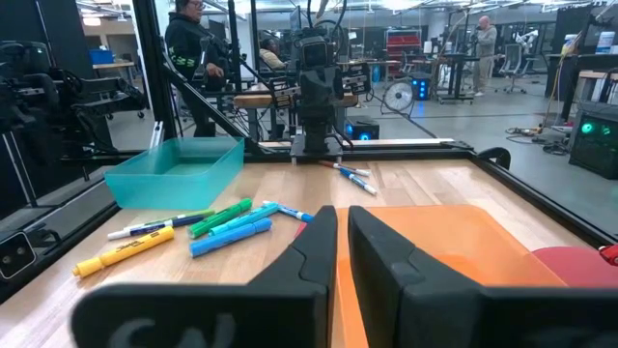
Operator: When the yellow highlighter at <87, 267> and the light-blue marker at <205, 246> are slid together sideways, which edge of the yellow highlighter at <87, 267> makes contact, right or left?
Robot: right
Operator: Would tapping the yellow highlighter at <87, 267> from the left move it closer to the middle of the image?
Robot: yes
